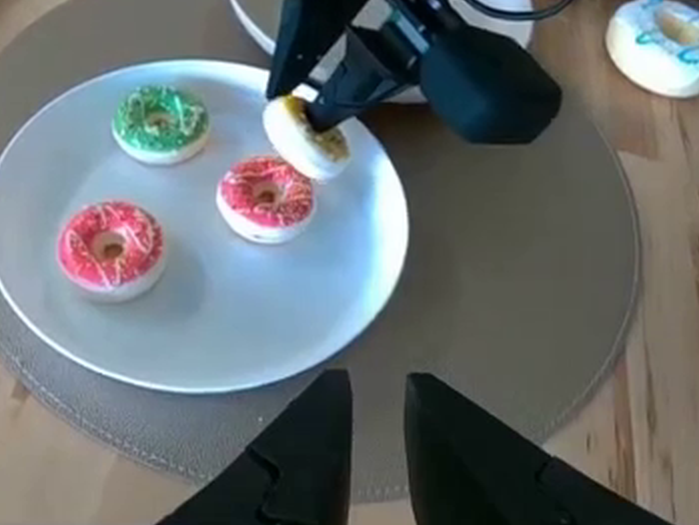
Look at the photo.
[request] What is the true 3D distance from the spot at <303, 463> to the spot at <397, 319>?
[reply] 25.7cm
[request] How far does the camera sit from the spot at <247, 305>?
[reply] 31.3cm
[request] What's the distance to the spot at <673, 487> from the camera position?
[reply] 30.2cm
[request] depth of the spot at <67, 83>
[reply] 38.0cm
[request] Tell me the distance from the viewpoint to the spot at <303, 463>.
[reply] 7.1cm
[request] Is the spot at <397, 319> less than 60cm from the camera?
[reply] Yes
